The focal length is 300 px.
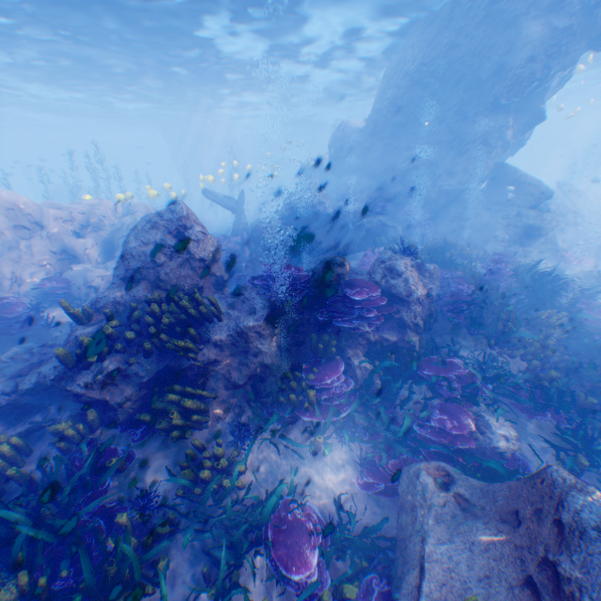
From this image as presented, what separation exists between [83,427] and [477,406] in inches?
320

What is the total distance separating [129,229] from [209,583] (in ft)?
41.0

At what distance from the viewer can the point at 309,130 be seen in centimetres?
6272

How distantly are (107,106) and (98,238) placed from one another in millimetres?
32549

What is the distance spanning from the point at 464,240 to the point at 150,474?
18.0m

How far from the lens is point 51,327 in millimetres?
9203

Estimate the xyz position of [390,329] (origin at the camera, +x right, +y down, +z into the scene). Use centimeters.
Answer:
(228, 73, 764)

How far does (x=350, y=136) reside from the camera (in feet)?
69.7

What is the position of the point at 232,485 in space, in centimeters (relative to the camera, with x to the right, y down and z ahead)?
(-116, 316, 512)

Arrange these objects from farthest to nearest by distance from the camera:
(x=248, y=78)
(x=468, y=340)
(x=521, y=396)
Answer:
(x=248, y=78)
(x=468, y=340)
(x=521, y=396)

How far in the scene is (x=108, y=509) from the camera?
15.8ft

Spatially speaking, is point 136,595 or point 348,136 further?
point 348,136

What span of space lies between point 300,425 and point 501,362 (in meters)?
5.56

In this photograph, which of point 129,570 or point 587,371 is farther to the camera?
point 587,371

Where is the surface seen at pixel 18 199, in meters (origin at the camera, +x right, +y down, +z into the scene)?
(-10.72, -3.83, 11.41)

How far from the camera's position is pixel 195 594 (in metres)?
4.38

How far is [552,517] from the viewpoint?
3334mm

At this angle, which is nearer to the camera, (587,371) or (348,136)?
(587,371)

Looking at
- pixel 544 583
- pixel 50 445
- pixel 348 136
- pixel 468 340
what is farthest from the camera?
pixel 348 136

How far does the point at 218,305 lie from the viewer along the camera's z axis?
6.36 m

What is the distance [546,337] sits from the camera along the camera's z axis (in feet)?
26.4

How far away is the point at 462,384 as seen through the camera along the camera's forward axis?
6.88 m

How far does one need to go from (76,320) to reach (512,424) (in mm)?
9681
